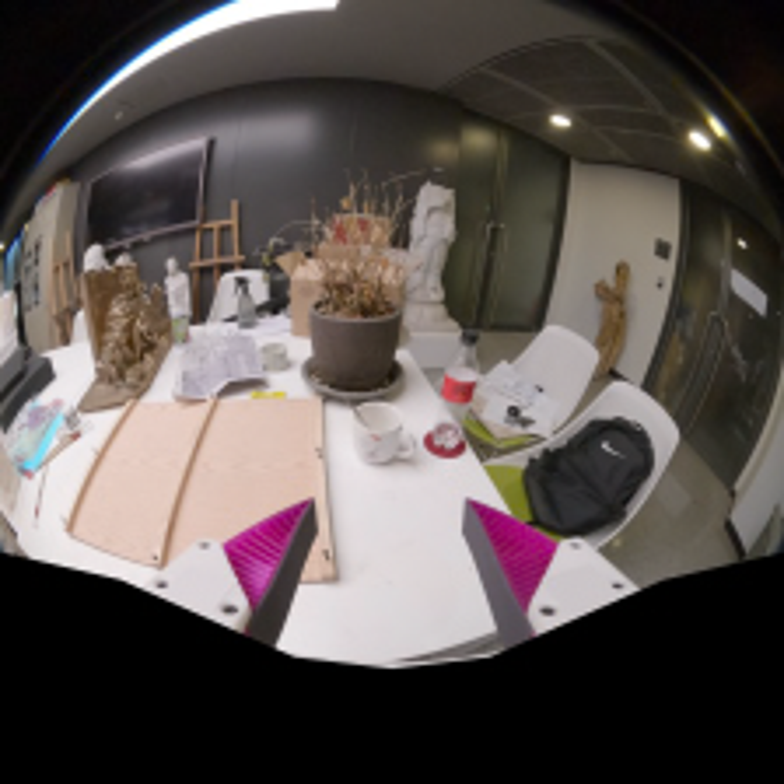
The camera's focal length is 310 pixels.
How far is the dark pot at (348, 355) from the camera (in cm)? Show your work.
Actual size: about 19.0 cm
Edges: (311, 349), (392, 352)
Size in the image = sqrt((392 - 311)^2 + (352 - 349)^2) = 81 px
Distance from the camera = focal length * actual size / size in the image = 310 * 19.0 / 81 = 72.7 cm
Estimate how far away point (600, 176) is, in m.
2.290
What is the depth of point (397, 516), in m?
0.465
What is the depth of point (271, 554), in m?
0.096
